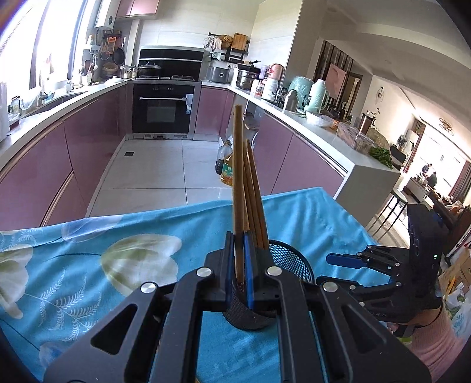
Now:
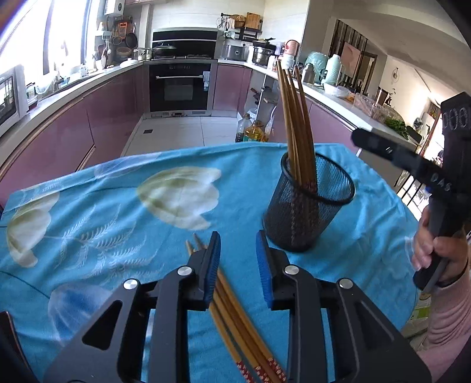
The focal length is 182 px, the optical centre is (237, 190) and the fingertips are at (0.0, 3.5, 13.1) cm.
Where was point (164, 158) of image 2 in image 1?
[125, 224]
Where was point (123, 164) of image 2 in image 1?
[88, 226]
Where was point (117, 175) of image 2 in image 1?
[82, 240]
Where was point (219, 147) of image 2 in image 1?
[182, 209]
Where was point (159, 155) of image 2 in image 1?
[121, 218]
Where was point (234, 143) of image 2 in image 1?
[199, 202]
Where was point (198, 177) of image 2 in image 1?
[158, 248]
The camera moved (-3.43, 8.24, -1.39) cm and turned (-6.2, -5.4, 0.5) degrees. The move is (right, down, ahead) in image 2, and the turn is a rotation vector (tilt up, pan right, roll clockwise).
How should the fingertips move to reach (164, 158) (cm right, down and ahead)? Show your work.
Same point in image 1: (125, 224)
Lens distortion: too large to triangulate
Estimated depth ≈ 28.8 cm
Right of the camera ≈ -12.5 cm
Down from the camera ≈ -5.4 cm
From the fingertips = (right, down, depth) − fingertips = (-12.5, -5.4, 28.8) − (0.0, 3.5, 13.1) = (-12.5, -8.9, 15.7) cm
Between the fingers? no
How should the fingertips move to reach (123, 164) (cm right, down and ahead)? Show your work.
Same point in image 1: (88, 226)
Lens distortion: too large to triangulate
Estimated depth ≈ 26.4 cm
Right of the camera ≈ -19.5 cm
Down from the camera ≈ -4.5 cm
From the fingertips = (right, down, depth) − fingertips = (-19.5, -4.5, 26.4) − (0.0, 3.5, 13.1) = (-19.5, -8.0, 13.3) cm
Between the fingers? no
